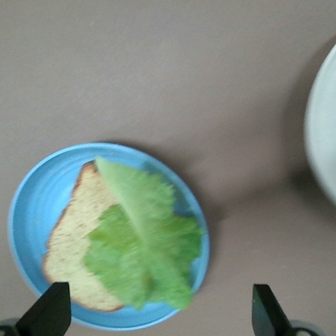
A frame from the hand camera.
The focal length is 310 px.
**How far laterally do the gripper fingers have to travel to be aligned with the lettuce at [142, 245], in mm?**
25 millimetres left

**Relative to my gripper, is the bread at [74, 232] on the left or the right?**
left

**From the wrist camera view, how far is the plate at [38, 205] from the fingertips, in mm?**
~212 millimetres

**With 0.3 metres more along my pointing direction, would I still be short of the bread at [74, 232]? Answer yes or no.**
no

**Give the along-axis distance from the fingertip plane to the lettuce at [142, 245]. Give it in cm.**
~10.7 centimetres

